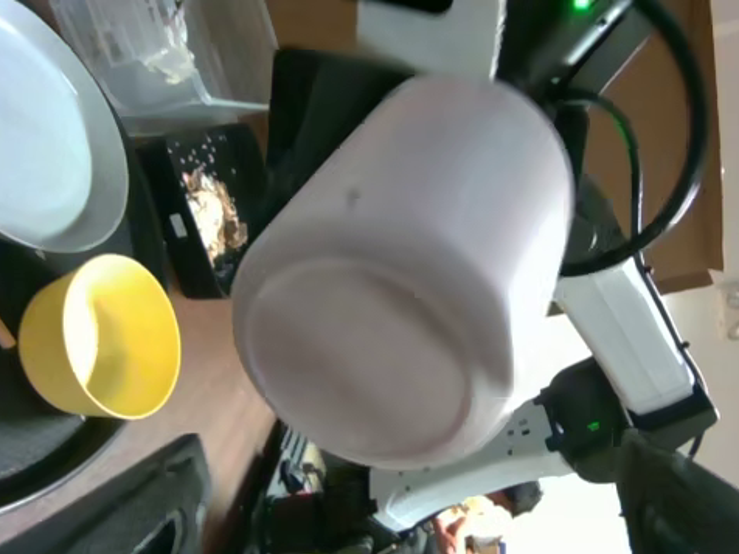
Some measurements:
Input: I want to know the distance between the gripper fingertips and the round white plate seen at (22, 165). Answer in centimetres. Roughly is fine. Leave out the unit.
Output: 40
Input: How far to the left or right of where the gripper is pointing is the yellow bowl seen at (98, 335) in centimetres? Roughly is fine.
Output: 25 left
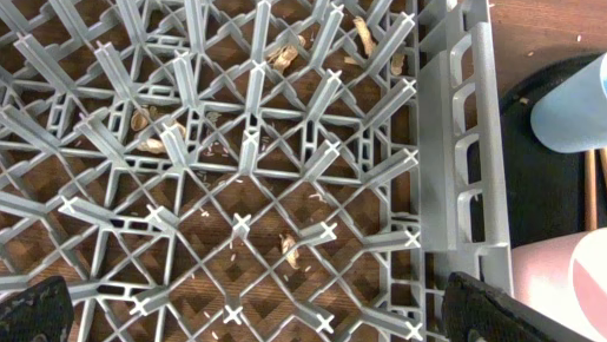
Input: I want to know the distance between the gripper fingertips and the small light blue cup. Answer in centimetres. Roughly is fine. Leave out the unit.
Output: 34
